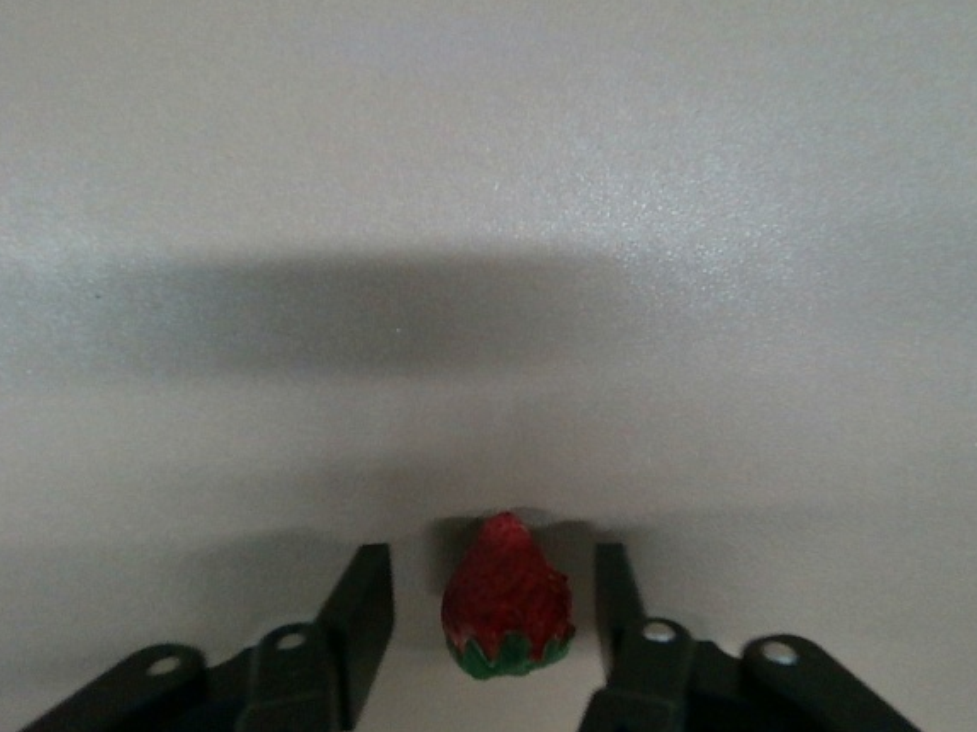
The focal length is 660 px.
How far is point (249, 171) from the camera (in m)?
0.162
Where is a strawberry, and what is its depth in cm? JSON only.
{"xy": [508, 625], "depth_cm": 14.5}
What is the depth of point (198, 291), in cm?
16.5
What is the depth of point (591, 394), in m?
0.167
